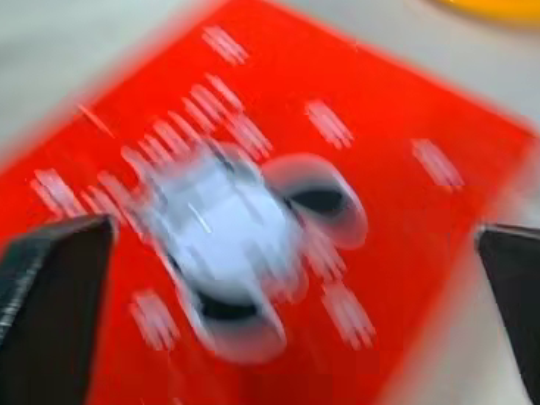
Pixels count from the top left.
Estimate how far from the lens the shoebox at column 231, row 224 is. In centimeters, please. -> Maybe 20.1 cm.
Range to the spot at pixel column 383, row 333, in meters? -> The depth is 0.185 m.
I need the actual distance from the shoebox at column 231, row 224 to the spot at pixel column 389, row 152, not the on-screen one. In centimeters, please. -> Approximately 6.9 cm.
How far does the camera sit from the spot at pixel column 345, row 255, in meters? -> I'd say 0.199 m.
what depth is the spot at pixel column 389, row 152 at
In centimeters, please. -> The spot at pixel column 389, row 152 sits about 22.4 cm away.
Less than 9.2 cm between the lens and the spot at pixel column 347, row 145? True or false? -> False.
